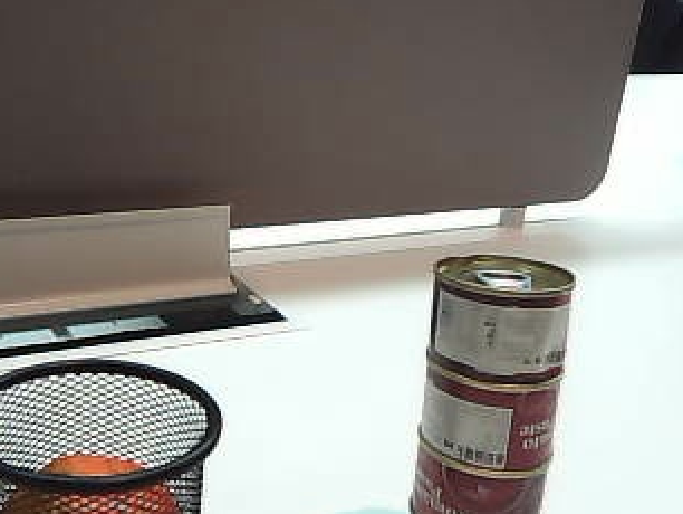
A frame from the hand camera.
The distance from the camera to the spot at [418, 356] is 660 millimeters.
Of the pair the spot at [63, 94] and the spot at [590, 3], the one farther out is the spot at [590, 3].
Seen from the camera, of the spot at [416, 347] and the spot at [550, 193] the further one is the spot at [550, 193].
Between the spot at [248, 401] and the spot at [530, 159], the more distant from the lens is the spot at [530, 159].
